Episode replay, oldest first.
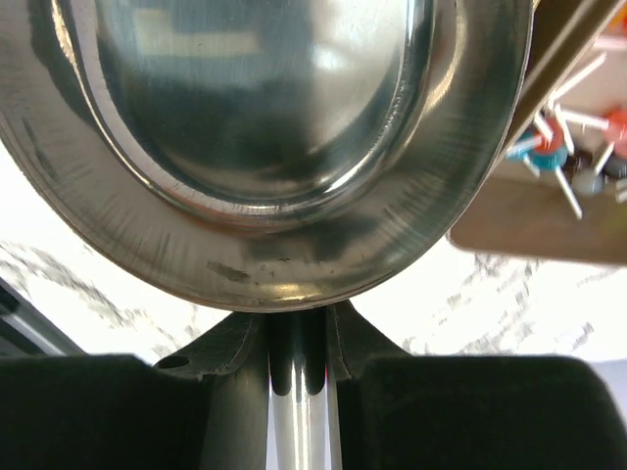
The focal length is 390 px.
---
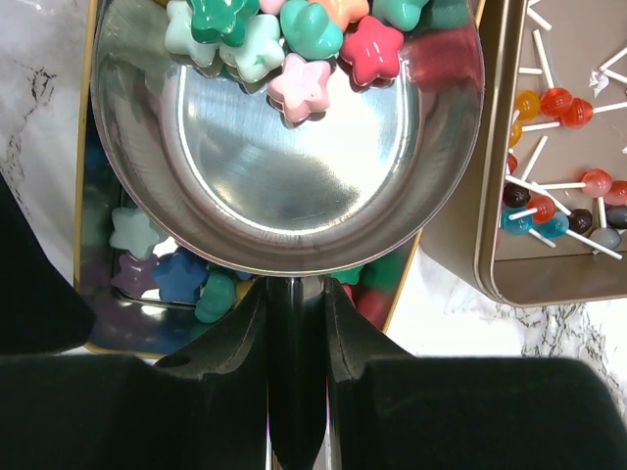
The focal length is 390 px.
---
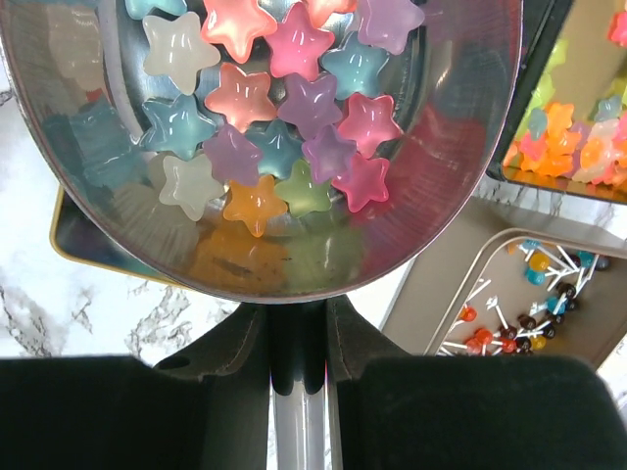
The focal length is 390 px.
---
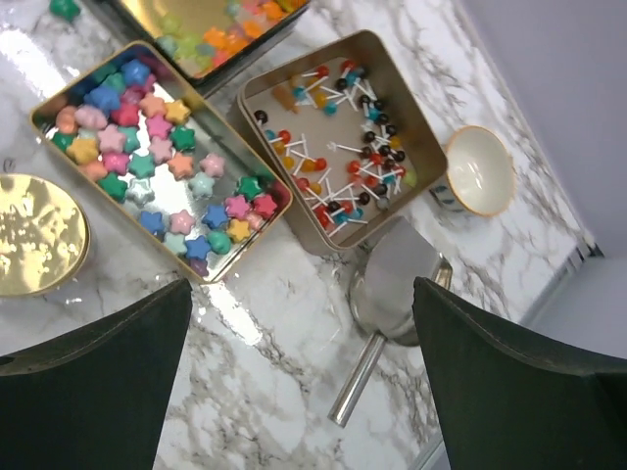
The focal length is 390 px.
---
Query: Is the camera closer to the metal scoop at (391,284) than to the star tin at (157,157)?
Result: no
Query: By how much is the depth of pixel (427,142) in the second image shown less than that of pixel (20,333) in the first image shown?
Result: 14.4 cm
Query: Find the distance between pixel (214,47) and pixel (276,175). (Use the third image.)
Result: about 3.6 cm
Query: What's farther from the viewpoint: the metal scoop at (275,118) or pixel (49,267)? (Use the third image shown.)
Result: pixel (49,267)
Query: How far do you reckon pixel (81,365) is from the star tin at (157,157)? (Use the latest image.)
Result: about 29.8 cm
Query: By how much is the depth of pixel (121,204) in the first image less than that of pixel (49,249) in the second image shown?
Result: 7.0 cm
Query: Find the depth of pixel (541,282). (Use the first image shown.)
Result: about 30.5 cm
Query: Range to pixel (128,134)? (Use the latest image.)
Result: about 33.5 cm
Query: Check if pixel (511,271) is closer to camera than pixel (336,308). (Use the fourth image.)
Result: no
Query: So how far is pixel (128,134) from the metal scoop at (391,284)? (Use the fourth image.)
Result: about 31.4 cm
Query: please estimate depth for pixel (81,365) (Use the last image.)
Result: about 7.9 cm
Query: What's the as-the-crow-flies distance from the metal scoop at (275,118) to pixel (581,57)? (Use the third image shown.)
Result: about 24.3 cm
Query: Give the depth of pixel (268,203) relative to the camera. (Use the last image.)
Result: about 38.4 cm
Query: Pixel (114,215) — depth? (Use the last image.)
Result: about 33.9 cm
